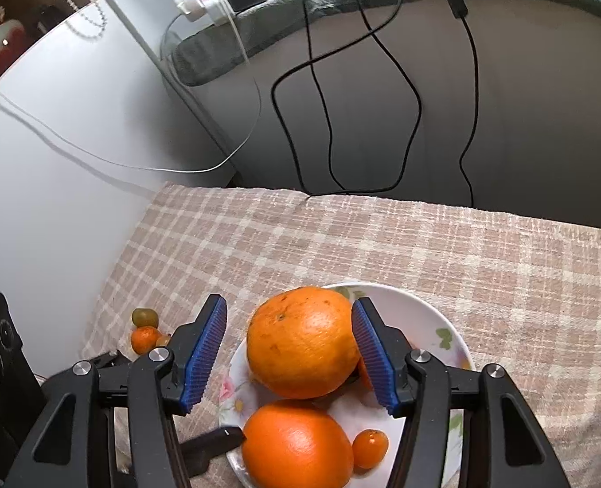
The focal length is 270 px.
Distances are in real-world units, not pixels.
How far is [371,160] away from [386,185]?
55mm

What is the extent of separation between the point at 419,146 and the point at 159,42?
0.497 metres

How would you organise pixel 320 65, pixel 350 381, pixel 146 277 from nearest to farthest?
pixel 350 381 < pixel 320 65 < pixel 146 277

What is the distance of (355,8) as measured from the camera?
196 mm

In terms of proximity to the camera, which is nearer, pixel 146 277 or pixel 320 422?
pixel 320 422

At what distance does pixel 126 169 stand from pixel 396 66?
45.3 centimetres

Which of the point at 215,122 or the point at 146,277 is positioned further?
the point at 215,122

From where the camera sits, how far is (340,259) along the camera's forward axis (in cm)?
24.5

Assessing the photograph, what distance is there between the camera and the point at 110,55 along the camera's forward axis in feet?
0.990

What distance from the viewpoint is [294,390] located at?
0.133 m

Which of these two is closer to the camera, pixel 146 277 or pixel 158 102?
pixel 146 277

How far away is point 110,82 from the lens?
12.74 inches

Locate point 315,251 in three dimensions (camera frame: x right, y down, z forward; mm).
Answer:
(14, 8, 259)

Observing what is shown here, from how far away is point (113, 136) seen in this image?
36.4cm

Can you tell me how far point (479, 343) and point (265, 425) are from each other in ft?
0.504

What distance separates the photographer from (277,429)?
12.6cm

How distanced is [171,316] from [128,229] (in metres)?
0.242

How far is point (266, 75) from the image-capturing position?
33.3cm

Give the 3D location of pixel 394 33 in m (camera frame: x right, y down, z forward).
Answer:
(0.103, -0.218, 0.210)

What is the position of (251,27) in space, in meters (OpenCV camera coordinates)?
(-0.058, -0.276, 0.264)

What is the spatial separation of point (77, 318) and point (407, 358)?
528 millimetres

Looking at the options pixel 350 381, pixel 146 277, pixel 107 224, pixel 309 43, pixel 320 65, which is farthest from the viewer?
pixel 107 224

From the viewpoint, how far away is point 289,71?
191 millimetres
